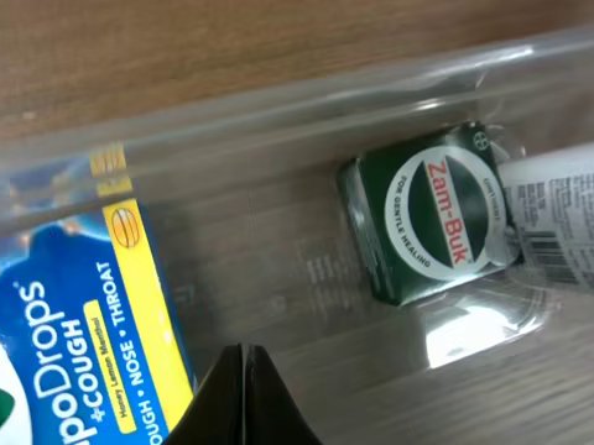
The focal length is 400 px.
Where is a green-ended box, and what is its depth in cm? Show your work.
Location: (422, 192)
Endpoints: (407, 141), (454, 286)
Span in the image = √((454 − 407)² + (286 − 141)²) = 152 px
Physical span ≈ 6.1 cm
Distance from the camera = focal length × physical span / span in the image = 400 × 6.1 / 152 = 16.1 cm
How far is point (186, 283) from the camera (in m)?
0.175
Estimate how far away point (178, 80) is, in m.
0.178
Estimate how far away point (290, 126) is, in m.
0.184
